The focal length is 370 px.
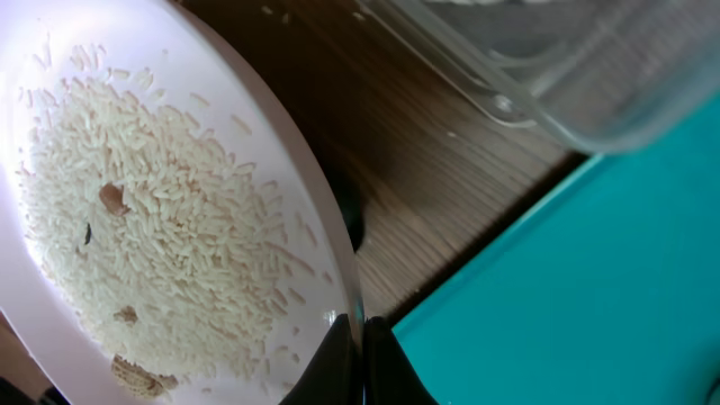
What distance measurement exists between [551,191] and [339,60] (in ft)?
0.491

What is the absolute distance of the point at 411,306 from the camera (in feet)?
0.854

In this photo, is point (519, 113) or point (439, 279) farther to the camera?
point (439, 279)

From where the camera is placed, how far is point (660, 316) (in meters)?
0.230

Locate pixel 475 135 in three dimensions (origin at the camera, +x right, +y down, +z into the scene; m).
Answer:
(0.068, -0.041, 0.218)

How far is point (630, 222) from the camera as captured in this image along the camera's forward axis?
0.216 m

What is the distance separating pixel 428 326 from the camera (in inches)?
10.34

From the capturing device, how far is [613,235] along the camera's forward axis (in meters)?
0.220

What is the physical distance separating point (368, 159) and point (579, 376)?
0.211 m

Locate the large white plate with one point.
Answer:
(169, 214)

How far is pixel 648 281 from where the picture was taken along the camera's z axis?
22.4 cm

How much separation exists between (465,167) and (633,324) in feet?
0.497

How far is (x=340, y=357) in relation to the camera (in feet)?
0.230

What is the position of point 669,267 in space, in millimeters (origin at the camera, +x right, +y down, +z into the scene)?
(187, 39, 220)

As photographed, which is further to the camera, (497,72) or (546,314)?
(546,314)

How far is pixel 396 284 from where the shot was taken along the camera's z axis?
0.844 ft

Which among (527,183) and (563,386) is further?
(563,386)

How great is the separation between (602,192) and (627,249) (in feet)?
0.133
